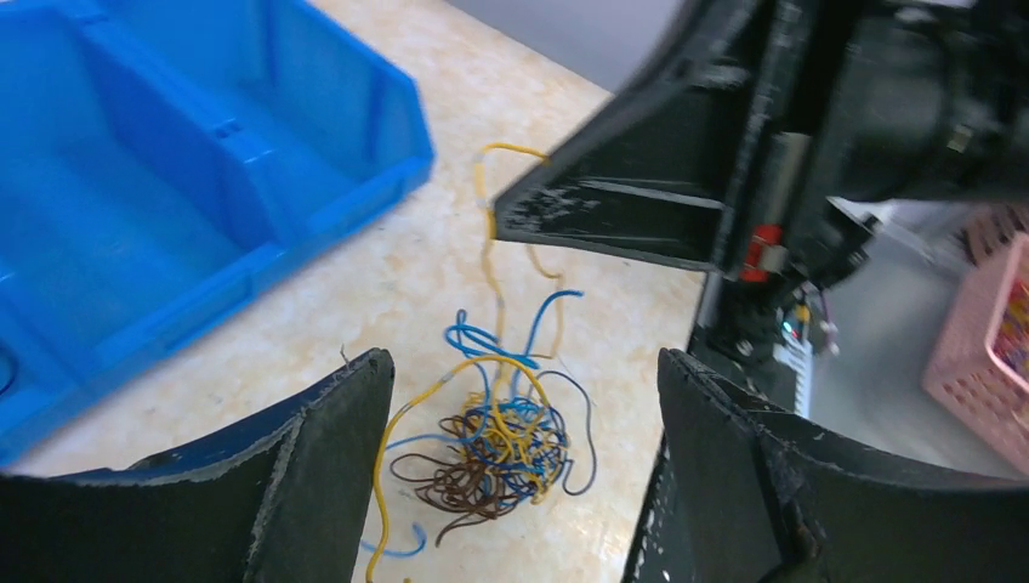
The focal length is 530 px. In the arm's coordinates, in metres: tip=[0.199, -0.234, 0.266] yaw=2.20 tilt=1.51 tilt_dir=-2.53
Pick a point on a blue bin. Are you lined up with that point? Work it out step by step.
Blue bin: at (216, 136)
Going straight down, the gripper lands at: (426, 540)
Gap right in the picture: about -0.174 m
Gap up in the picture: about 0.212 m
Picture right, in the arm's axes = (cos(yaw), sin(yaw)) = (cos(2.20), sin(2.20)) = (-0.589, 0.808)
Picture up, in the arm's axes = (-sin(yaw), cos(yaw)) = (-0.808, -0.589)
Move = gap right * picture right + gap up * picture up = -0.174 * (-0.589, 0.808) + 0.212 * (-0.808, -0.589) = (-0.069, -0.265) m
Target = tip + move = (0.199, -0.234) + (-0.069, -0.265) = (0.130, -0.499) m
Distance to move = sqrt((-0.069)^2 + (-0.265)^2) = 0.274 m
Lined up (within 0.02 m)? 0.274 >= 0.02, so no
